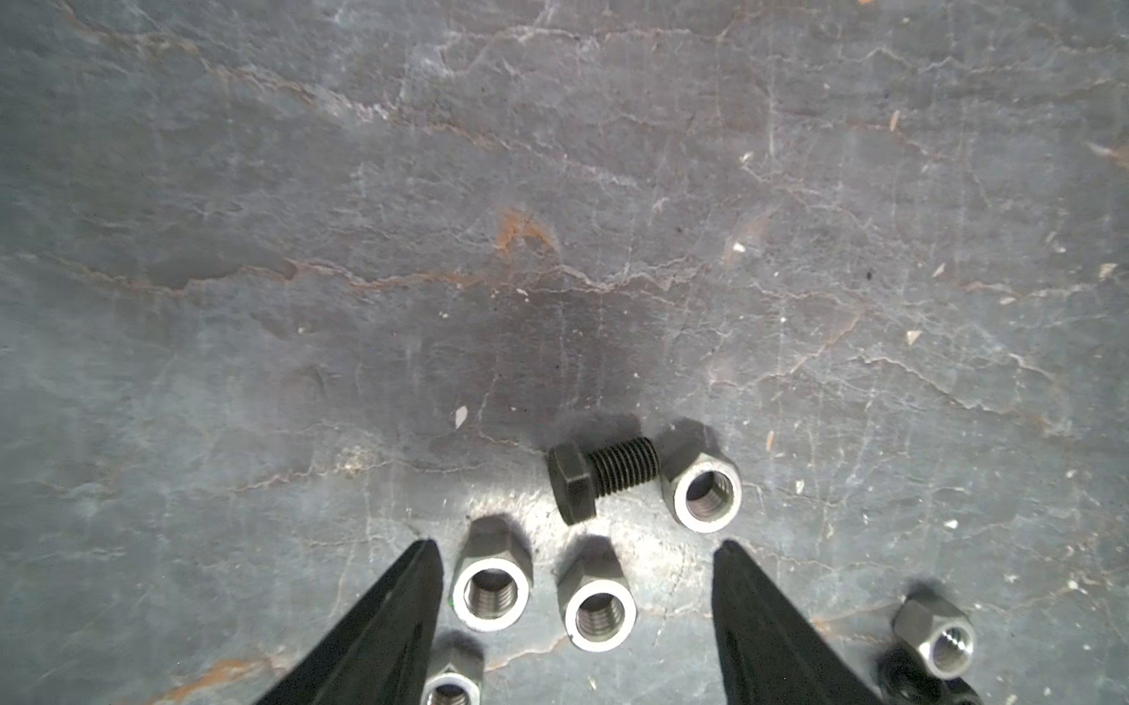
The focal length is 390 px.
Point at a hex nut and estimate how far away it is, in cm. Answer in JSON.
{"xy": [935, 630], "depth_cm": 14.9}
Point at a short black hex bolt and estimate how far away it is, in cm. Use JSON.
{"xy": [621, 466], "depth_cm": 12.6}
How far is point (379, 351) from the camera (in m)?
0.123
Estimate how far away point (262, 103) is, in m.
0.112
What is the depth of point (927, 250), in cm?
14.5
